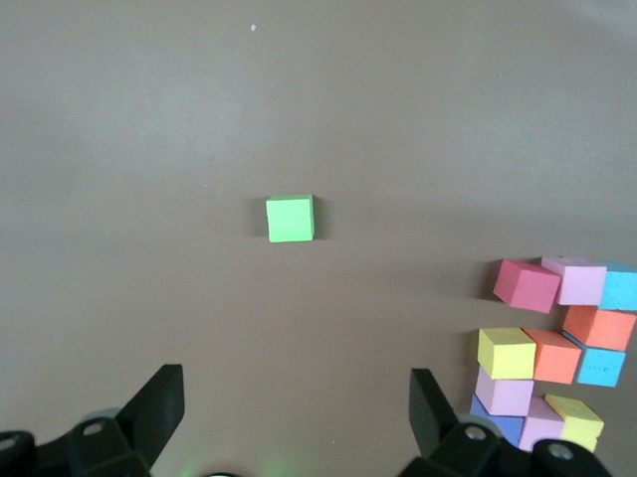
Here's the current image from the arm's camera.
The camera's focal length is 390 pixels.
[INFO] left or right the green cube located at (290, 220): left
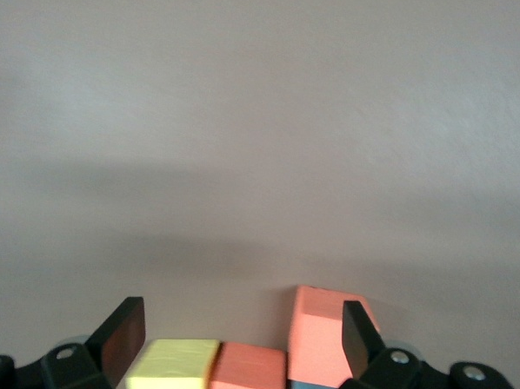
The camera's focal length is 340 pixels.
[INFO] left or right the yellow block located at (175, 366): left
